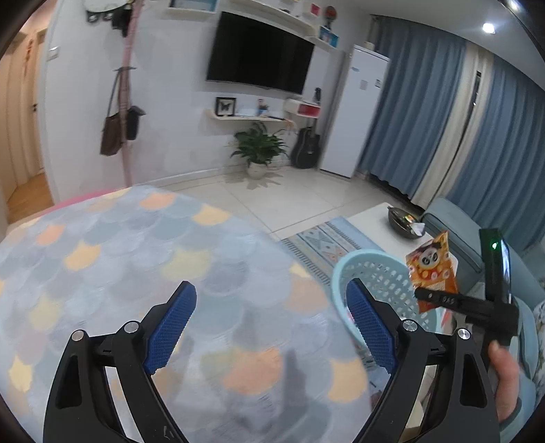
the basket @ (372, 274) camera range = 46 centimetres
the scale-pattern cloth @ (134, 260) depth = 20 centimetres
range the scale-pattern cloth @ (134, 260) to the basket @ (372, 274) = 48 centimetres
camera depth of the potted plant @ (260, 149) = 183 centimetres
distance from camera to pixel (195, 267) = 22 centimetres
